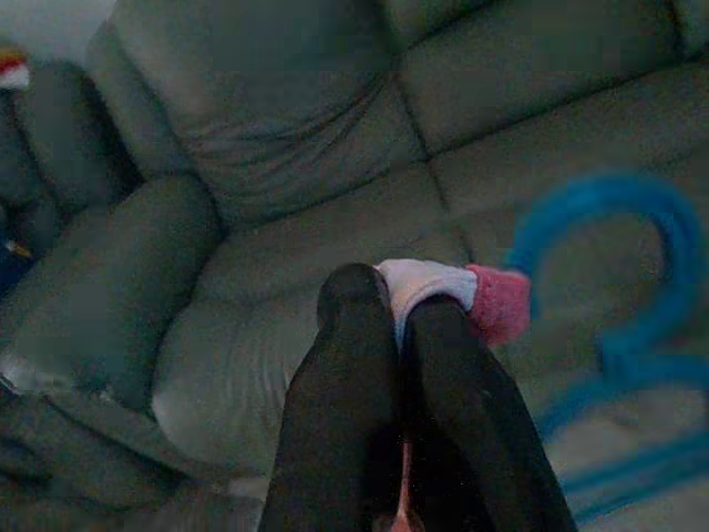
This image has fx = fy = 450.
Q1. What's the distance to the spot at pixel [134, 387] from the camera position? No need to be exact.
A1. I'd estimate 28 inches.

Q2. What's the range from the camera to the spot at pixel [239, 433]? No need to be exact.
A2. The spot at pixel [239, 433] sits about 27 inches away.

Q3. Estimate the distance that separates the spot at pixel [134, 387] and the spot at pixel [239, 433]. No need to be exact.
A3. It comes to 7 inches.

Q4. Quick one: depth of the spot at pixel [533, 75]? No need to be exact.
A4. 35 inches, roughly.

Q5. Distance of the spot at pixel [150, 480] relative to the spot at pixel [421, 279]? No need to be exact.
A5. Around 41 inches, point to point.

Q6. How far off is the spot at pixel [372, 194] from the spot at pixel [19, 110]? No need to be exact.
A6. Somewhere around 34 inches.

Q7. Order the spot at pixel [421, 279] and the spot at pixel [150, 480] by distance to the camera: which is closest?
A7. The spot at pixel [421, 279] sits closer.

